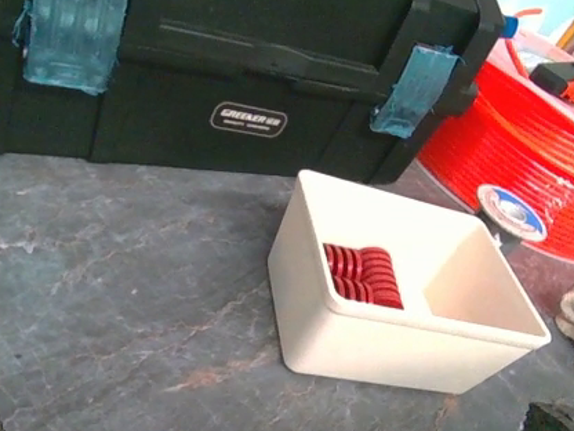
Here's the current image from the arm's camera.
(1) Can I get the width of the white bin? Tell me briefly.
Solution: It's about 0.174 metres across.
